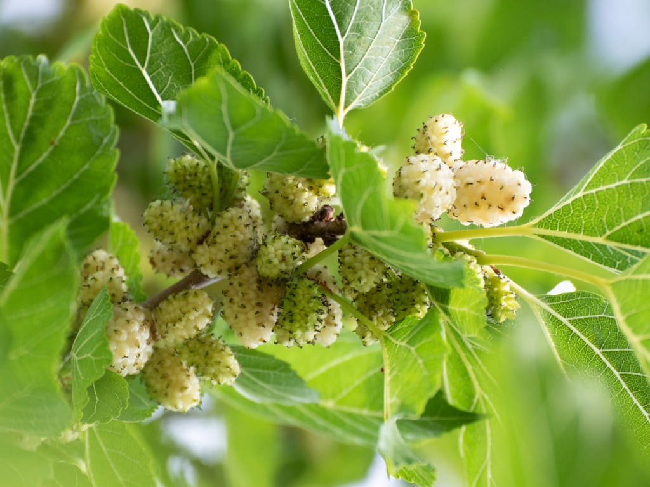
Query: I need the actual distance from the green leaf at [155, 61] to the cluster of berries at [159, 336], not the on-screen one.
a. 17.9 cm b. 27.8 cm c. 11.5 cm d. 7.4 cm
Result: d.
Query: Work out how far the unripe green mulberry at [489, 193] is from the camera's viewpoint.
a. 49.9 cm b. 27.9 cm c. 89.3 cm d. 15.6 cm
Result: b.
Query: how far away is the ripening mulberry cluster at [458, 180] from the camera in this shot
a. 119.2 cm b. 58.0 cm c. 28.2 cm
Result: c.
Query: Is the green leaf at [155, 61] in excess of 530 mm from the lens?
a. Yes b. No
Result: b.
